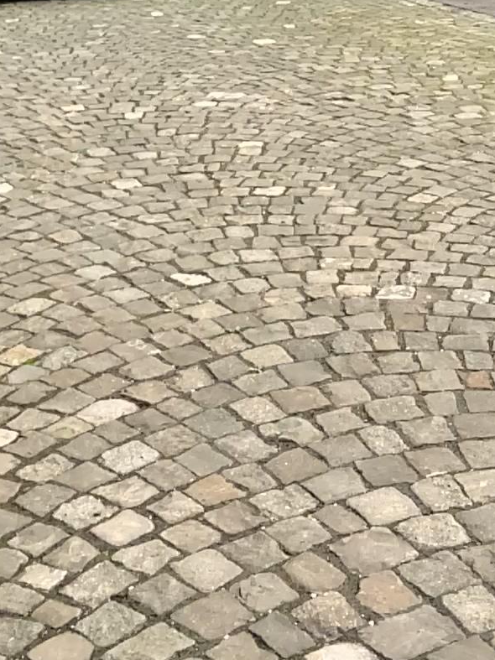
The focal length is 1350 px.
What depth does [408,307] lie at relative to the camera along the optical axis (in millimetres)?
3367

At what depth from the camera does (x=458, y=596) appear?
2182 mm

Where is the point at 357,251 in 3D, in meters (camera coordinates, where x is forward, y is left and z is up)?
(3.77, -0.31, 0.22)

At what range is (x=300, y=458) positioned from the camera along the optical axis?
263 centimetres

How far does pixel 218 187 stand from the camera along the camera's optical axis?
437cm

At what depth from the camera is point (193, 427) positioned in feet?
9.10

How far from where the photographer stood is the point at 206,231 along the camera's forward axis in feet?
12.9

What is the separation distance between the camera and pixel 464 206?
164 inches

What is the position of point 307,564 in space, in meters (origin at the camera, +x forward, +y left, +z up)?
(2.28, -0.10, -0.38)

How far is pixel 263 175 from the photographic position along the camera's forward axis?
177 inches

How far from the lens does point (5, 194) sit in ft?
14.4
